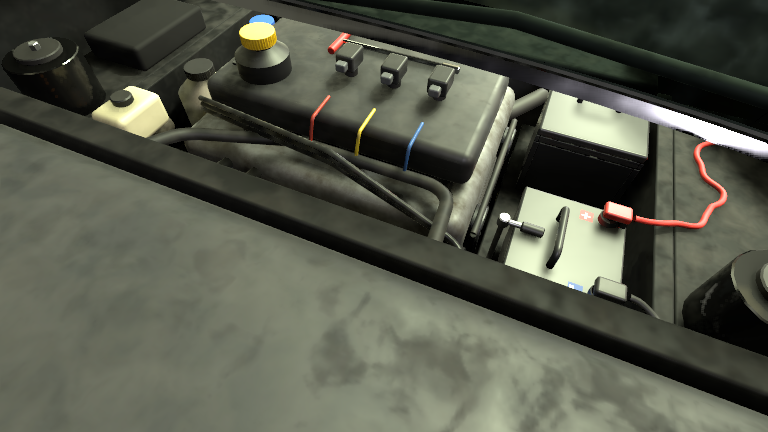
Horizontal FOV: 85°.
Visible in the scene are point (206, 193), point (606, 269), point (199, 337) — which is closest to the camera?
point (199, 337)

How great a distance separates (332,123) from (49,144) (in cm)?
40.0

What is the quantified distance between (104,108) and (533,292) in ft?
2.52

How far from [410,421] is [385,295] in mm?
92

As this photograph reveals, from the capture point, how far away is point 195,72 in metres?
0.91

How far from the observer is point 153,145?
0.44 m

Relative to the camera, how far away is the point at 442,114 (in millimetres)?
732

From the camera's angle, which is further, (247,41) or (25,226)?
(247,41)

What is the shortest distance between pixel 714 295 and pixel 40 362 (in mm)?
715

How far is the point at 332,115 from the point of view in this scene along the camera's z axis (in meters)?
0.73

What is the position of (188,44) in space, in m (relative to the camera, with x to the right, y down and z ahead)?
(-0.482, -0.423, 1.030)

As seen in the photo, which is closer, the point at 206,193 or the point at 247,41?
the point at 206,193

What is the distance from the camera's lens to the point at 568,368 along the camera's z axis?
29.3cm

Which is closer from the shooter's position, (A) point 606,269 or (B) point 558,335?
(B) point 558,335

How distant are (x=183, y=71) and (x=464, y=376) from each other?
994 mm

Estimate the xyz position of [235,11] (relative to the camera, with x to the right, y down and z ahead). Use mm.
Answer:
(-404, -557, 1138)

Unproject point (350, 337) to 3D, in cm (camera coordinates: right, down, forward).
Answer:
(-2.4, 8.8, 30.2)

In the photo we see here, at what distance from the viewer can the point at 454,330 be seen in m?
0.31

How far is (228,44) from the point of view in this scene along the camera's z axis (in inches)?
43.46

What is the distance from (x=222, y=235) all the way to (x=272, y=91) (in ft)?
1.57

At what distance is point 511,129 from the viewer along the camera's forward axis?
877 mm

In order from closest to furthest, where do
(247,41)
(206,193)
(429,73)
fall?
(206,193) → (247,41) → (429,73)

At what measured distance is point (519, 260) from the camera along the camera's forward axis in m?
0.66
